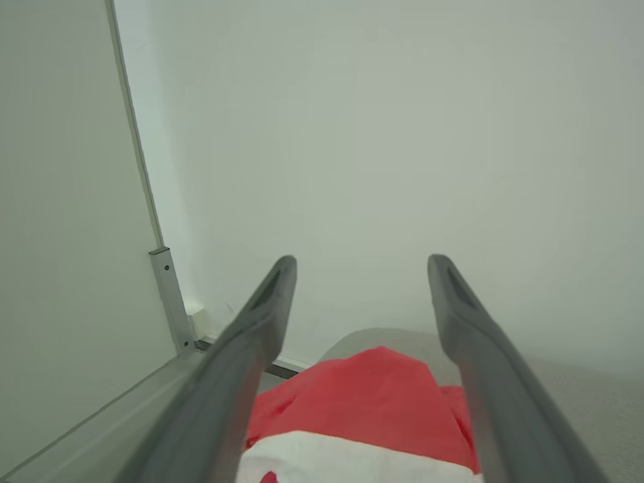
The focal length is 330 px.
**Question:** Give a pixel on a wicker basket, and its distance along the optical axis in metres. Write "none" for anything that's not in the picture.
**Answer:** none

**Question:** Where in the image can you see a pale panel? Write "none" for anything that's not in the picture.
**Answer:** (29, 235)

